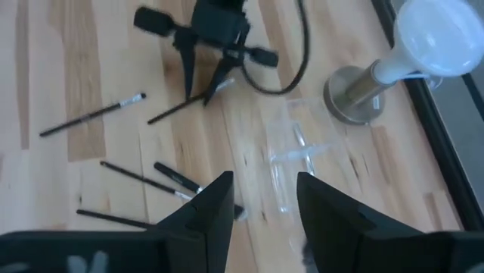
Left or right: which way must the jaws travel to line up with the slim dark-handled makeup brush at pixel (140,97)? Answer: left
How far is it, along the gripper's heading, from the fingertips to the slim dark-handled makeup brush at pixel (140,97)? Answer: 24.9 cm
